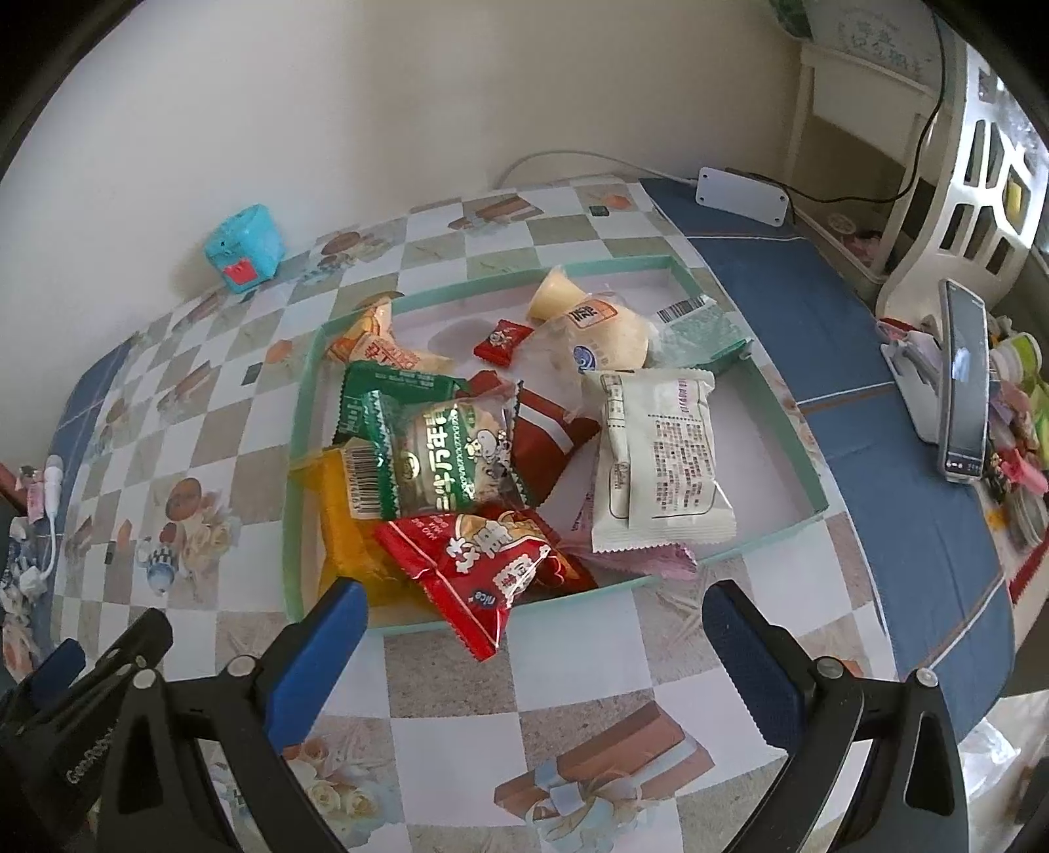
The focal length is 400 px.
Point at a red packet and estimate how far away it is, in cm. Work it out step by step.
Pixel: (471, 563)
Endpoints: (428, 596), (521, 519)
Apparent span = √((521 − 428)² + (596 − 519)²) = 121 px
True span ≈ 5.0 cm
Depth = focal length × true span ÷ apparent span = 400 × 5.0 ÷ 121 = 16.5 cm
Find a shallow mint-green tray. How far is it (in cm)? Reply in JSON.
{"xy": [733, 368], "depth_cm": 23.9}
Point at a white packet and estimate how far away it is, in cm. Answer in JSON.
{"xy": [657, 493], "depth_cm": 15.8}
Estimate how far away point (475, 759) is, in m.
0.157
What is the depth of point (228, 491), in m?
0.244
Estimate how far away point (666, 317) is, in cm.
23.8
